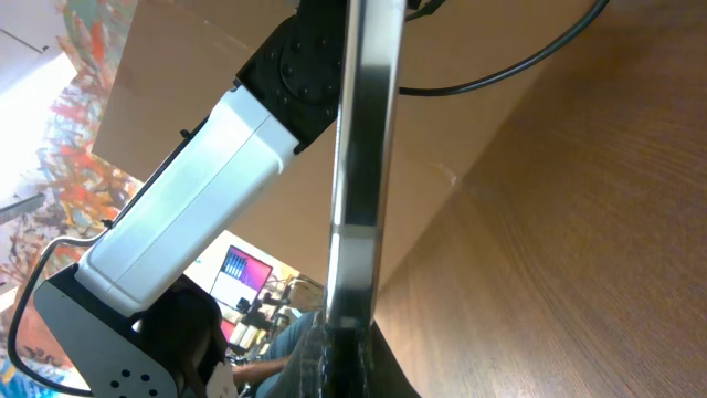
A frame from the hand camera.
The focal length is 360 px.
**Find the depth of the spot at pixel column 17, row 163.
[A] 91in
[B] 54in**
[A] 91in

**Does the spot at pixel column 520, row 20 sit beyond the 40in mark from the camera?
[A] No
[B] Yes**
[A] No

**From this vantage point, how far off is the spot at pixel column 324, row 75?
[A] 2in
[B] 4in
[C] 8in**
[C] 8in

**which is deeper the spot at pixel column 495, row 226 or the spot at pixel column 519, row 95
[A] the spot at pixel column 495, row 226
[B] the spot at pixel column 519, row 95**
[B] the spot at pixel column 519, row 95

**Not the pixel distance, the real one: how far is the spot at pixel column 372, row 345 from the spot at pixel column 495, row 226?
[A] 36in
[B] 21in**
[B] 21in

**Of the spot at pixel column 38, row 61 and the spot at pixel column 372, row 345, which lies nearer to the camera?
[A] the spot at pixel column 38, row 61
[B] the spot at pixel column 372, row 345**
[B] the spot at pixel column 372, row 345

